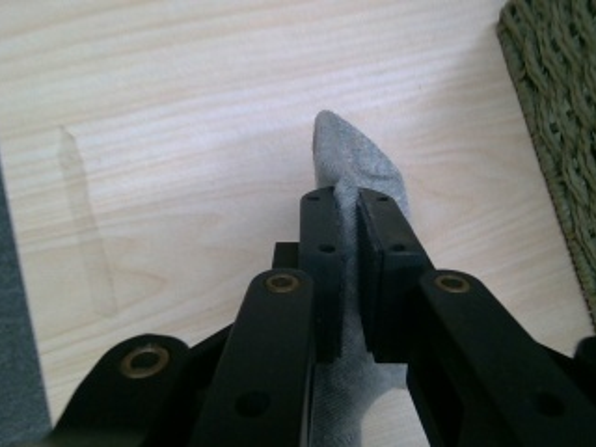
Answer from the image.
Input: How far from the camera would you say the pale wood table near x=162, y=140 is, in cm? A rough figure will do.
Output: roughly 19cm
Input: I need to know which is nearer the camera, the point at x=505, y=261 or the point at x=410, y=235.
Output: the point at x=410, y=235
Input: Let me check the distance from the point at x=293, y=179 to the pale wood table near x=162, y=140. Give it in cm. A rough figure will do.
Output: roughly 6cm
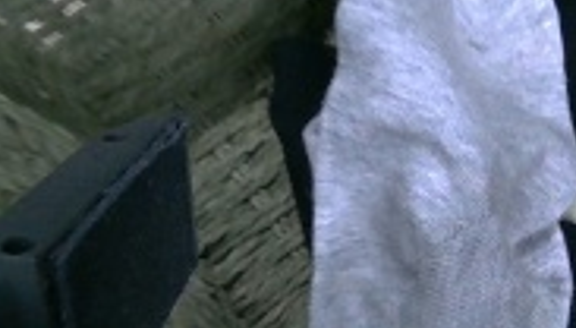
Input: How far from the camera would you say the point at x=284, y=45 is, in cm? A rough figure will do.
Output: roughly 18cm
Input: I need to know which is nearer the camera, the point at x=231, y=17 or the point at x=281, y=83.
Output: the point at x=281, y=83
Input: Let me check the distance from the point at x=284, y=45 to the point at x=281, y=83. Give it in cm. A rough figure will do.
Output: roughly 1cm
